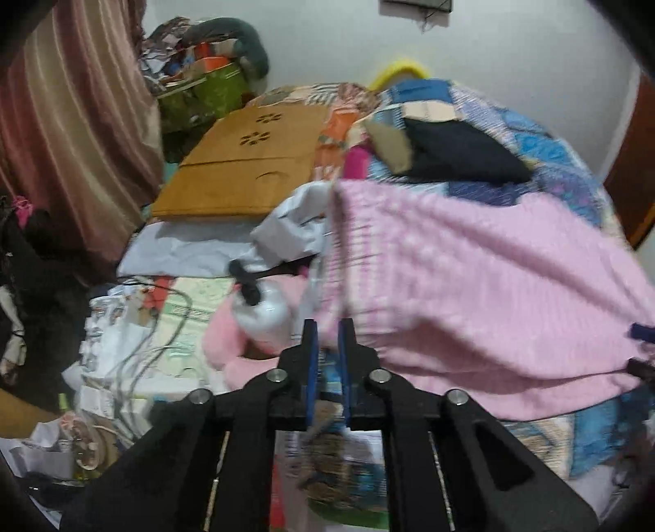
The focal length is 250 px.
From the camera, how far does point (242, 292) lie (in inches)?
10.31

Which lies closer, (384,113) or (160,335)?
(160,335)

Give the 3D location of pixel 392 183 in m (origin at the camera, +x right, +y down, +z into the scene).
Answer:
(0.103, -0.129, 0.376)

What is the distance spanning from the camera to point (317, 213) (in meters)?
0.404

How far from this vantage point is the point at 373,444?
0.455 ft

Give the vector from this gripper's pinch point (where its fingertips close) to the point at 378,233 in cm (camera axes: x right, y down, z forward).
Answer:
(4.2, -6.0, 7.4)

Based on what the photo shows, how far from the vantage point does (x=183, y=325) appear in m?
0.371

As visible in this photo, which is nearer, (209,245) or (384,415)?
(384,415)

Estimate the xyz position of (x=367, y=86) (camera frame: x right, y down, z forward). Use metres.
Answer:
(0.245, -1.111, 1.266)

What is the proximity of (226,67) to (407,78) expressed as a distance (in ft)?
3.474

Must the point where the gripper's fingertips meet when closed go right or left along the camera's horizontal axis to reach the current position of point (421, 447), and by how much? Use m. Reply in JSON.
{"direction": "right", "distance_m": 0.024}

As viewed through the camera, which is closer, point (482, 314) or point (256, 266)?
point (482, 314)

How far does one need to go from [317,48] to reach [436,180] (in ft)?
4.552

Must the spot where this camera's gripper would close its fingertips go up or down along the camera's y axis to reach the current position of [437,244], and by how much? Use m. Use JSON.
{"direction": "up", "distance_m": 0.052}

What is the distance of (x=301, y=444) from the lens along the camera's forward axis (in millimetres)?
153

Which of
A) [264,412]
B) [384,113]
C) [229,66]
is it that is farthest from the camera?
[229,66]

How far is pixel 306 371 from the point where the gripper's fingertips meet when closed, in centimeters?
4.6

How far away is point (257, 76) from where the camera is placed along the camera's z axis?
1.210 meters

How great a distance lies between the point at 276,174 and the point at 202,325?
0.309m

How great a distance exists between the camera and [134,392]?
0.255 metres

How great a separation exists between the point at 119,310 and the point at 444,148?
65.9 cm

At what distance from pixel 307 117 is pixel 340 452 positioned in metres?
0.727

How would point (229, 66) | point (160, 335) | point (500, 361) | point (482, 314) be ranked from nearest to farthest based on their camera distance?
point (500, 361) → point (482, 314) → point (160, 335) → point (229, 66)

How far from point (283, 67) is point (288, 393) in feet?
5.639

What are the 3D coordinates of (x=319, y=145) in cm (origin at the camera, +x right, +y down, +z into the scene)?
(-2.0, -29.0, 56.3)

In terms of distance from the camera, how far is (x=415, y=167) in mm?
358

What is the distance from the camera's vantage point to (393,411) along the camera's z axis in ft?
0.205
